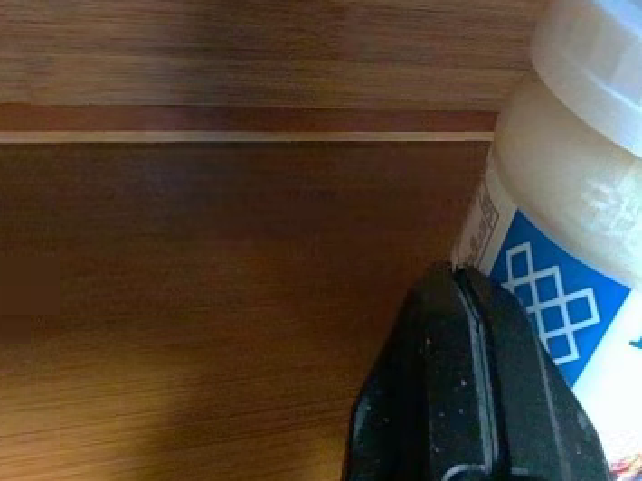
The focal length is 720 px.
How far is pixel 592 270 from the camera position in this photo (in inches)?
3.50

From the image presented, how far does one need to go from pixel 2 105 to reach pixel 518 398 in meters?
0.188

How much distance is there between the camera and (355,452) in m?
0.076

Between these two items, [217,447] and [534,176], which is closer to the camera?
[534,176]

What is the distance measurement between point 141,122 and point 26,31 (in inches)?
1.55

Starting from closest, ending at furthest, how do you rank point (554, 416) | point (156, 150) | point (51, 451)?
point (554, 416)
point (51, 451)
point (156, 150)

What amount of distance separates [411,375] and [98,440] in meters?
0.085

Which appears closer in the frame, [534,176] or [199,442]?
[534,176]

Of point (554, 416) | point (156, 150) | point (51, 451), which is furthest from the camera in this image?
point (156, 150)

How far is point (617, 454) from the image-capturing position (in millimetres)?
108

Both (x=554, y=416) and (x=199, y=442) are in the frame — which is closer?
(x=554, y=416)

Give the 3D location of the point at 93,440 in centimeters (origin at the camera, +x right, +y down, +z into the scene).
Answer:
(-4.3, 3.8, 14.3)

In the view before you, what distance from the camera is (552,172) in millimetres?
90

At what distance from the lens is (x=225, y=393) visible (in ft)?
0.502

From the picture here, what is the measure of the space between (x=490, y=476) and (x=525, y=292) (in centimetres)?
3.6

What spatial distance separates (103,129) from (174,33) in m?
0.035

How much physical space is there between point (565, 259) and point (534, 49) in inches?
1.12

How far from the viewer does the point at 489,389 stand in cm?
7.6

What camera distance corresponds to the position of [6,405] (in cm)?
14.7

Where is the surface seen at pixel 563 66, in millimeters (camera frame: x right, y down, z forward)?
(30, -22, 85)

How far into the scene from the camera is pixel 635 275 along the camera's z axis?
88mm

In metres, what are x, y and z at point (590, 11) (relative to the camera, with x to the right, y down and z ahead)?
(0.032, -0.028, 0.082)

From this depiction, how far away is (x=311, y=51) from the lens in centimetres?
22.4
